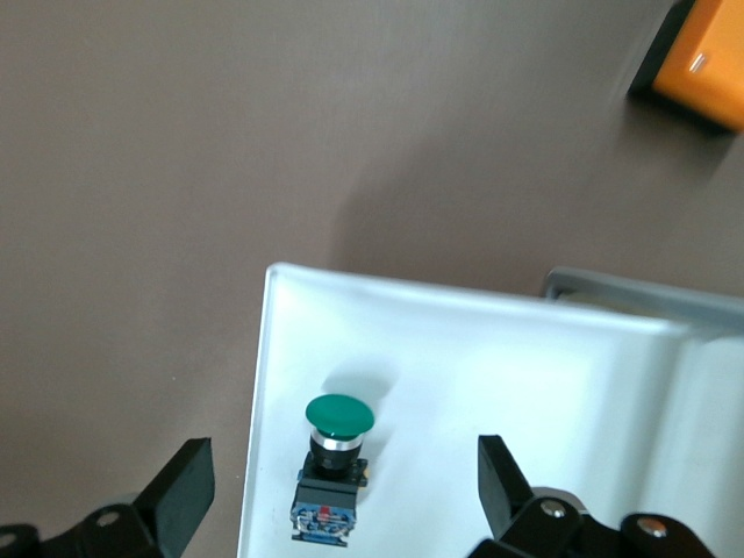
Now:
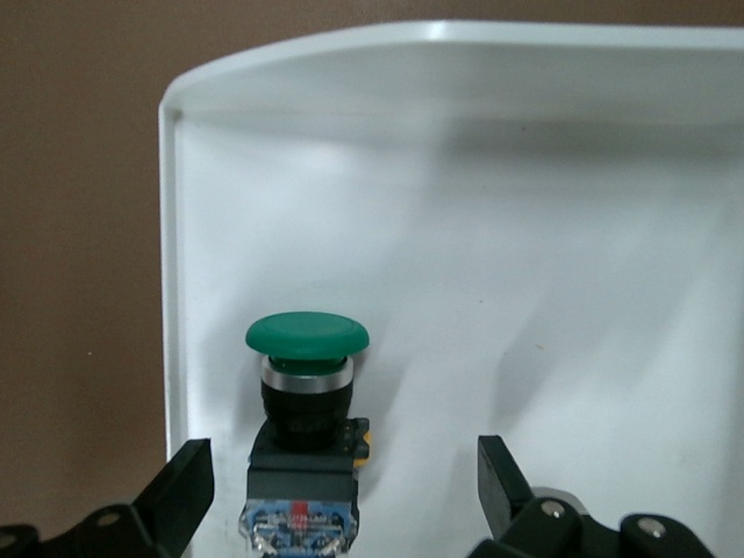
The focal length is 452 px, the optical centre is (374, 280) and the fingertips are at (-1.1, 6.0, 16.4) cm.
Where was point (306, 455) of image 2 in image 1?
[331, 481]
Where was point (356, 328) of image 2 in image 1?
[368, 416]
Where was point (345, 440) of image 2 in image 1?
[354, 473]
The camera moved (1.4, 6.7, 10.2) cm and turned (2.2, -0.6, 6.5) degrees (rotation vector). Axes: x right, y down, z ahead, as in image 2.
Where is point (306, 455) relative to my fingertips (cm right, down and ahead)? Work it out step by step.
In image 1: (331, 481)
Lens distortion: small
Corrected for the turn = (331, 481) rotated by (-2.2, 0.6, -6.5) degrees = (359, 505)
Parallax in x = 359 − 306 = 53 px
Pixels from centre = 359 − 374 = -15 px
Depth = (focal length × move right − pixels from centre × move ahead) ÷ parallax = (452 × 1.4 − (-15) × 10.2) ÷ 53 = (632.8 − (-153)) ÷ 53 = 785.8 ÷ 53 = 14.8 cm
Right of the camera = (x − centre x) × depth ÷ focal length = (306 − 374) × 14.8 ÷ 452 = -2.2 cm
Down from the camera = (y − centre y) × depth ÷ focal length = (455 − 280) × 14.8 ÷ 452 = 5.7 cm
From the fingertips = (right, down, depth) − fingertips = (-2.2, 5.7, 14.8) − (-1.1, 6.0, 16.4) = (-1.1, -0.3, -1.6) cm
Between the fingers? yes
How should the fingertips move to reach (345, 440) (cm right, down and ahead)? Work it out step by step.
In image 1: (354, 473)
Lens distortion: too large to triangulate
Depth by eye ≈ 14.5 cm
Right of the camera = (x − centre x) × depth ÷ focal length = (345 − 374) × 14.5 ÷ 452 = -0.9 cm
Down from the camera = (y − centre y) × depth ÷ focal length = (440 − 280) × 14.5 ÷ 452 = 5.1 cm
From the fingertips = (right, down, depth) − fingertips = (-0.9, 5.1, 14.5) − (-1.1, 6.0, 16.4) = (0.2, -0.9, -1.9) cm
Between the fingers? maybe
